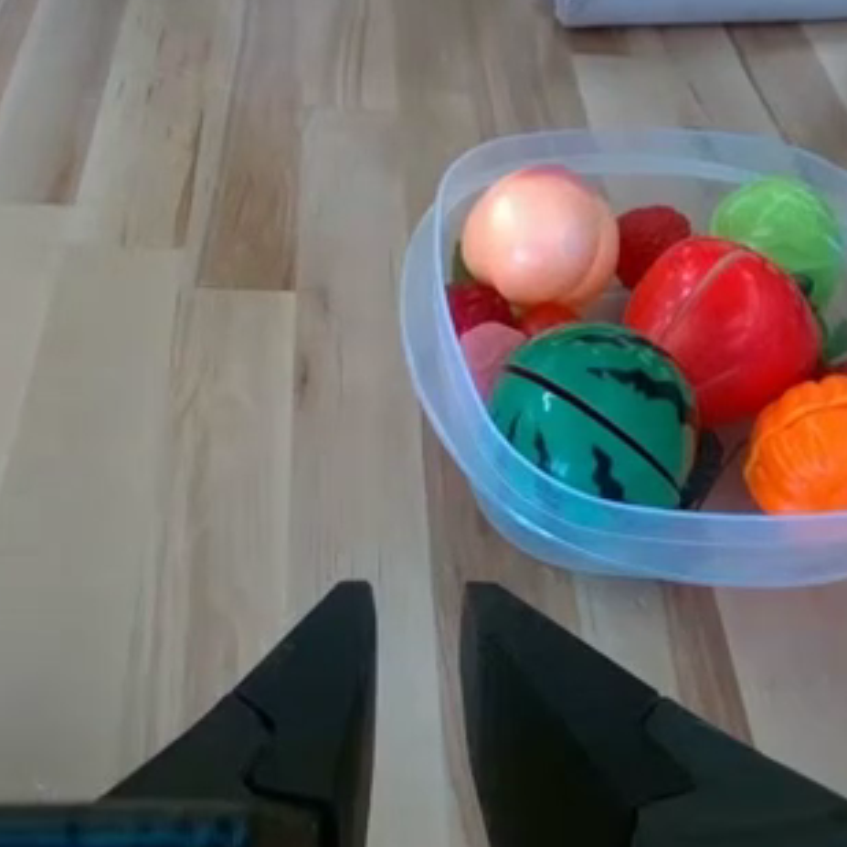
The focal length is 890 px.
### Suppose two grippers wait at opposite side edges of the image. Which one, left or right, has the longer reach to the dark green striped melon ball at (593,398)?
Left

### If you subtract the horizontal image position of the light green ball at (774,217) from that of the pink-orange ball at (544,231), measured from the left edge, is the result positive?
No

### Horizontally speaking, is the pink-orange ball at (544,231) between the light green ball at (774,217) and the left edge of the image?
Yes

